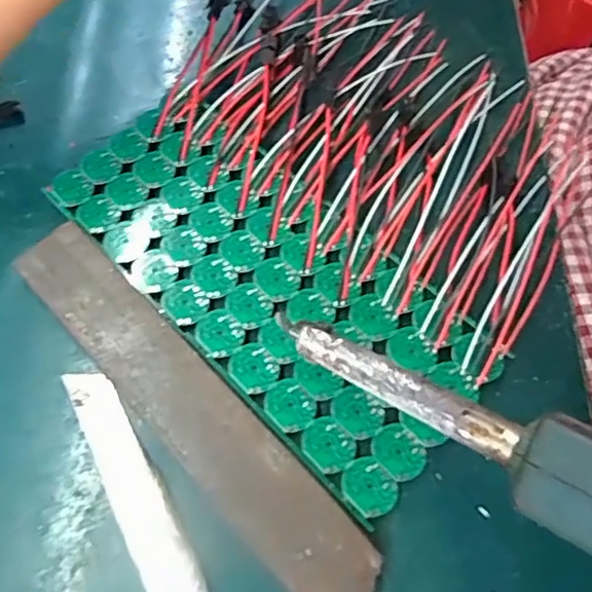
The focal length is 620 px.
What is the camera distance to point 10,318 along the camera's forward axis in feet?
0.961

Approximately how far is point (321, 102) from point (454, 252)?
0.107m

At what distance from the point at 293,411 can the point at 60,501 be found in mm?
103

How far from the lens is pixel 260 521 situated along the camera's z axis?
0.257m

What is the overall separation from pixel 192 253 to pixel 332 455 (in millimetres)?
110

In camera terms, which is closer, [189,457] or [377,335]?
[189,457]

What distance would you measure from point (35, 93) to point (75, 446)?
19.7 centimetres

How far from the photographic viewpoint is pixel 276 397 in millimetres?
280

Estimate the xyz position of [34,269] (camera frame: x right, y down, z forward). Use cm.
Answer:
(-12.2, -1.3, 28.5)

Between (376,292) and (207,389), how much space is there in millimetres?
90

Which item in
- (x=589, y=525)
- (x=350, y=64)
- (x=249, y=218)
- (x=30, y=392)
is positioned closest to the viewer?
(x=589, y=525)

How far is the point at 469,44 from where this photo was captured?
0.365m

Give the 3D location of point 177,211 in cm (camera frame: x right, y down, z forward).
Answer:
(-6.0, -4.3, 30.8)

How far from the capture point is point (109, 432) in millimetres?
274

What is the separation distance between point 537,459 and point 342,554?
0.332ft

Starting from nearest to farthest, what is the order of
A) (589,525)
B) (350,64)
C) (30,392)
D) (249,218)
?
1. (589,525)
2. (30,392)
3. (249,218)
4. (350,64)

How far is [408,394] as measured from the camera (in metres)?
0.211

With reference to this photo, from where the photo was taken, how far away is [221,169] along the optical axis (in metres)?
0.318

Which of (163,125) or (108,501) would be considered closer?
(108,501)

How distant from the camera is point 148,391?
270 mm

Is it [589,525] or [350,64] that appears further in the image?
[350,64]

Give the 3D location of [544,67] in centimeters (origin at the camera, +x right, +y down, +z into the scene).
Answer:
(19.0, -17.7, 47.3)

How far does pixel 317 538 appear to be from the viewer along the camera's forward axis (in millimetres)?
257
